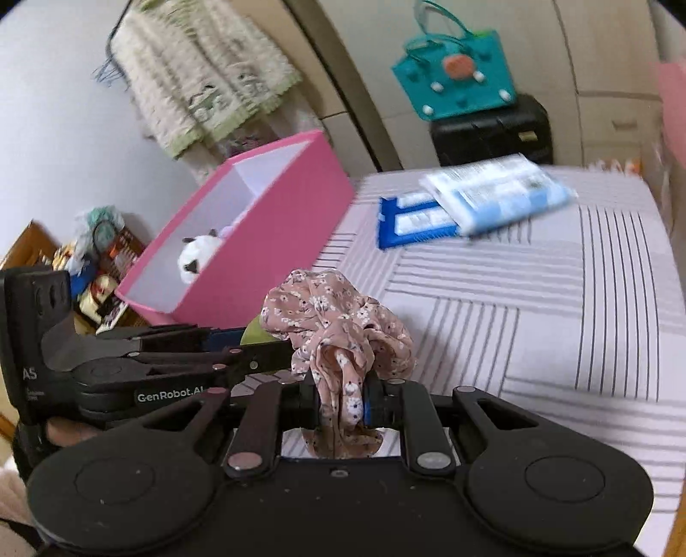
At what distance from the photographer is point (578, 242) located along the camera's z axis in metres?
0.23

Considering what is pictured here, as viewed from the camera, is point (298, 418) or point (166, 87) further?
point (166, 87)

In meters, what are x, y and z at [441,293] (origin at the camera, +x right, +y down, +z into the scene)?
(0.088, -0.003, 0.265)

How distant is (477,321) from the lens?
232mm

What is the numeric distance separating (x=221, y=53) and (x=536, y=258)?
1.14 m

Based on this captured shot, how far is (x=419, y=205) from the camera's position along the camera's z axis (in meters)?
0.33

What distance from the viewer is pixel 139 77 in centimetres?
66.5

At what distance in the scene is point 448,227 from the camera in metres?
0.29

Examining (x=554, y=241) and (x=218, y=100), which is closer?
(x=554, y=241)

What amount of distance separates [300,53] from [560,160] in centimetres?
103.7

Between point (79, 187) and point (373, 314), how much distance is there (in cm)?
155.0

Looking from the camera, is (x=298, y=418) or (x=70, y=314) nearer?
(x=298, y=418)

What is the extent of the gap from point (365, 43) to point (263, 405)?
3.596 ft

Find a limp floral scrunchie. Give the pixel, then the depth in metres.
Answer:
(338, 330), 0.129 metres

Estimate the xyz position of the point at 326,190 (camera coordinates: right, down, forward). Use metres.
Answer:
(-0.014, -0.130, 0.374)

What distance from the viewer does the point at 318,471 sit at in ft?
0.18

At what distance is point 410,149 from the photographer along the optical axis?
3.512 ft

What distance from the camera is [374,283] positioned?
30.8 cm
